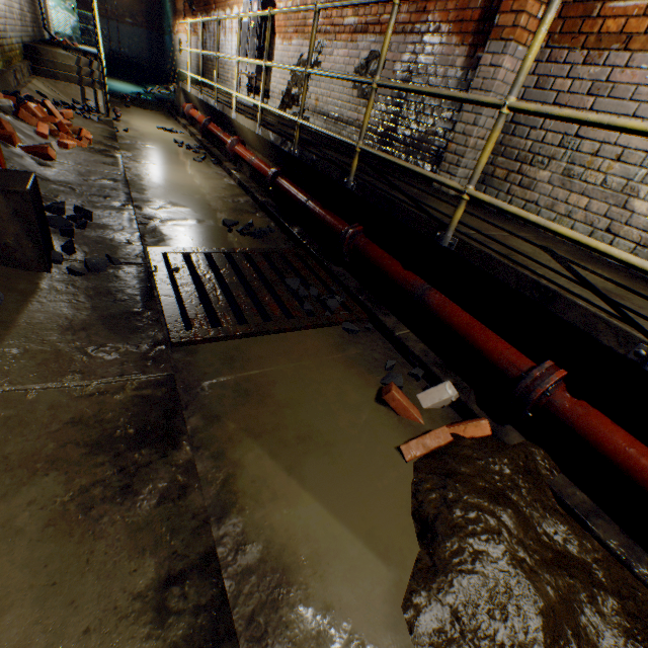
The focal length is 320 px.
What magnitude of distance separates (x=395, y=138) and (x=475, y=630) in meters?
4.79

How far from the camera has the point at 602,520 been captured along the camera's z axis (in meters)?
1.63

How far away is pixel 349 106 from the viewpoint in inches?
199

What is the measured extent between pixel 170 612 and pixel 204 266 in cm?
250

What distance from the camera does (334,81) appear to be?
529 cm

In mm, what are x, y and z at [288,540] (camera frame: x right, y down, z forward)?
(-150, 902, 1353)

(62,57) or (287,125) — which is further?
(62,57)

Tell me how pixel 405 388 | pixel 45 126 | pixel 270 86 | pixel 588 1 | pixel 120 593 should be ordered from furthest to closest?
pixel 270 86
pixel 45 126
pixel 588 1
pixel 405 388
pixel 120 593

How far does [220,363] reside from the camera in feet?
6.81

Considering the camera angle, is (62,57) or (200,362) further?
(62,57)

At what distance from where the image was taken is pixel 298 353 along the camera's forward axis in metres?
2.33

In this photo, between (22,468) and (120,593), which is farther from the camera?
(22,468)

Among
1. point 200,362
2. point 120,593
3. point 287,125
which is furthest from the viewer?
point 287,125

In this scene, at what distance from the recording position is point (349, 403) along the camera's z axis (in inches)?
80.9

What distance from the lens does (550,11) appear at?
1.55m

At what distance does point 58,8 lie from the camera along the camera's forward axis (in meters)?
12.0

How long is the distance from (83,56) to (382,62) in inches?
390

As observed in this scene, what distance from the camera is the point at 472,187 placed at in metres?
1.99

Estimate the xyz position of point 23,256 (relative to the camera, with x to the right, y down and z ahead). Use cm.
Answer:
(-186, -42, 201)

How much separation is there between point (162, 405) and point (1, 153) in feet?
10.1

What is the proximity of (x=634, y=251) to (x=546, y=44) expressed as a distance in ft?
6.27

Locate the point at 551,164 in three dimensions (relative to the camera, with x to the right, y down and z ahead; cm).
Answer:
(199, -139, 283)

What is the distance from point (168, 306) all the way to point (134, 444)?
47.4 inches
